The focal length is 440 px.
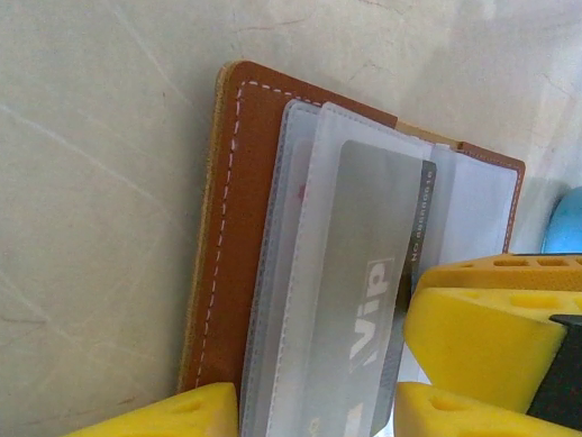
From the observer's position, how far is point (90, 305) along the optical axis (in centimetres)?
7.6

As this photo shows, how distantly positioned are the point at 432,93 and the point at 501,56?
0.180 ft

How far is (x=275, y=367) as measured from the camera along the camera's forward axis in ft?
0.31

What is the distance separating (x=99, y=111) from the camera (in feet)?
0.24

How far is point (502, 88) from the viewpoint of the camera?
176mm

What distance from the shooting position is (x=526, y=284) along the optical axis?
122 millimetres

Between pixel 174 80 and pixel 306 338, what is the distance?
0.196 ft

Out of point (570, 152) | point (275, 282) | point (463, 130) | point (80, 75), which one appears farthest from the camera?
point (570, 152)

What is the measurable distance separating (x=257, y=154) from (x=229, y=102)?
0.01 meters

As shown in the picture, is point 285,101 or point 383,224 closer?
point 285,101

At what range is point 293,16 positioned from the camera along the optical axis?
9.6 cm

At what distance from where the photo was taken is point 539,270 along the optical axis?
12.2 cm

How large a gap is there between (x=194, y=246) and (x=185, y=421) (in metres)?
0.03

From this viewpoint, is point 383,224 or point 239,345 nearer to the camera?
point 239,345

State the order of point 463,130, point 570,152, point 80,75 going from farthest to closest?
point 570,152 > point 463,130 > point 80,75

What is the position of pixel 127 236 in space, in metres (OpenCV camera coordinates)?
(-0.029, 0.003, 0.079)

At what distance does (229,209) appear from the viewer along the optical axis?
8.4 centimetres

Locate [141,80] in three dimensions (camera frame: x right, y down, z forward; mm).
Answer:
(-25, -23, 76)

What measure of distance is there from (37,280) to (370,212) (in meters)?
0.07

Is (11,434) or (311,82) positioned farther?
(311,82)

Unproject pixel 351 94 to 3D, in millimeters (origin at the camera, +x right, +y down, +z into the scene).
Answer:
(15, -31, 113)

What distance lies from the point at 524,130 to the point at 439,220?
0.10 m

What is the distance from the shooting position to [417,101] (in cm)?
13.5
